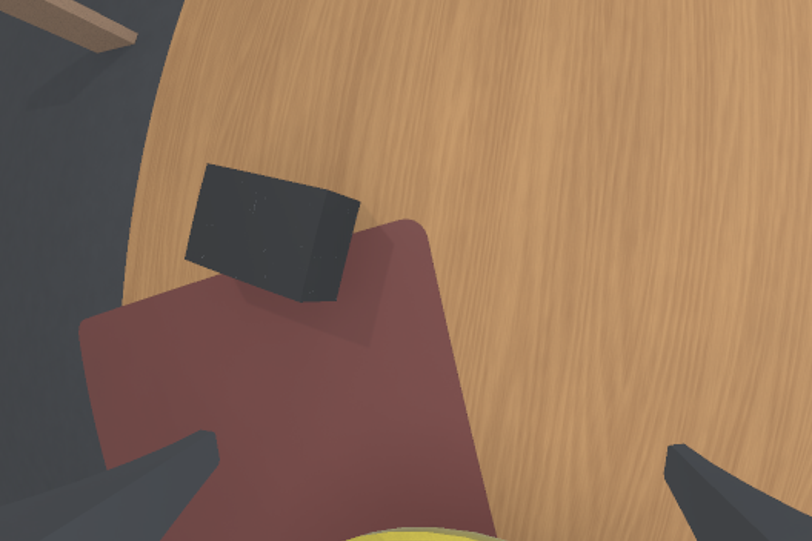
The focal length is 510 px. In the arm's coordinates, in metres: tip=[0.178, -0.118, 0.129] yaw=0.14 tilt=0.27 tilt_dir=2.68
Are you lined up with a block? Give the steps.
Block: at (272, 232)
Going straight down, the gripper lands at: (483, 412)
Error right in the image ≈ -0.064 m
Error up in the image ≈ 0.056 m
Image right, in the arm's axes = (cos(yaw), sin(yaw)) = (cos(0.14), sin(0.14)) = (0.990, 0.140)
Image up, in the arm's axes = (-sin(yaw), cos(yaw)) = (-0.140, 0.990)
Move = error right × image right + error up × image up = -0.064 × (0.990, 0.140) + 0.056 × (-0.140, 0.990) = (-0.071, 0.046) m
Goal = tip + move = (0.178, -0.118) + (-0.071, 0.046) = (0.107, -0.072) m
Distance to move = √((-0.071)² + 0.046²) = 0.085 m
Lined up (within 0.02 m)? 0.085 ≥ 0.02, so no
